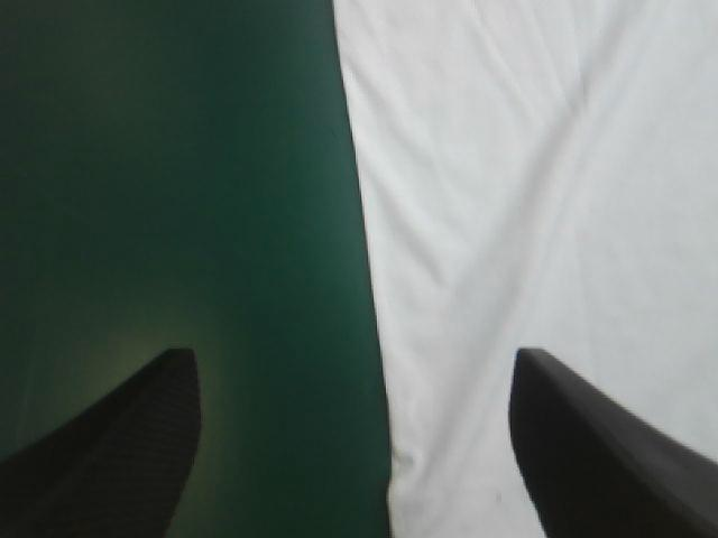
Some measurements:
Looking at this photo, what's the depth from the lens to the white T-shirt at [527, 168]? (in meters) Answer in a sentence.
The depth of the white T-shirt at [527, 168] is 0.308 meters.
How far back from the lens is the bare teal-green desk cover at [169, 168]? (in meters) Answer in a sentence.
The bare teal-green desk cover at [169, 168] sits 0.317 meters from the camera.
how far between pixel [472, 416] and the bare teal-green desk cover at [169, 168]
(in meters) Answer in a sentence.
Measured point to point, pixel [472, 416] and the bare teal-green desk cover at [169, 168] are 0.215 meters apart.
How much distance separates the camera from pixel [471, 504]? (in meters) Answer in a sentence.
From the lens, pixel [471, 504] is about 0.283 meters away.
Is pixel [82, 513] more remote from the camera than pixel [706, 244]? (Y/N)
N.
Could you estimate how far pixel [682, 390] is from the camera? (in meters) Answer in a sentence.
In camera coordinates, pixel [682, 390] has a depth of 0.287 meters.
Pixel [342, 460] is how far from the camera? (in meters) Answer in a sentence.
The camera is separated from pixel [342, 460] by 0.291 meters.
